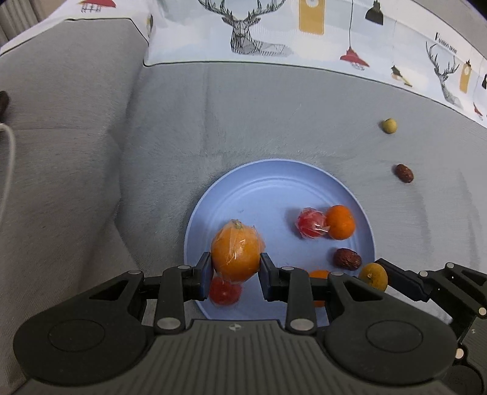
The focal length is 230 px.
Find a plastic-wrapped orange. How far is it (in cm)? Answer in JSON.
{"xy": [236, 254], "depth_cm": 13.3}
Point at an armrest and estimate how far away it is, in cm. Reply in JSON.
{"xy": [61, 121], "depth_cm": 13.9}
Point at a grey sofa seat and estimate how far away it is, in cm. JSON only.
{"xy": [243, 121], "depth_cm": 29.7}
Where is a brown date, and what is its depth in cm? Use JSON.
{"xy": [347, 259], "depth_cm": 21.3}
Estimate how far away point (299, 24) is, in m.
0.366
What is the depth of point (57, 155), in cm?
13.3
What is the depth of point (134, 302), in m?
0.073
